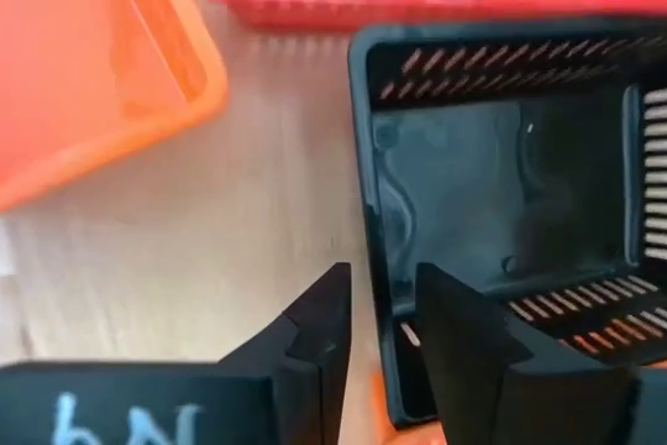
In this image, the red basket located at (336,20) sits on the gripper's left.
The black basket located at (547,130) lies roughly 12.3 centimetres from the fingertips.
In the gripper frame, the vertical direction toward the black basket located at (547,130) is up.
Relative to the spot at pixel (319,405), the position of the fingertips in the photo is higher.
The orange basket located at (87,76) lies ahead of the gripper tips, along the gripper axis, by 4.9 centimetres.
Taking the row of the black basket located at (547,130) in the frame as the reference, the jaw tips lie below it.
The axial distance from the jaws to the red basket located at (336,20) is 7.1 centimetres.
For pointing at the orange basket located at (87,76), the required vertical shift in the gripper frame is up.
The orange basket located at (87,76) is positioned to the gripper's left.
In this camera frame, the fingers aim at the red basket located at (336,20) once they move up.
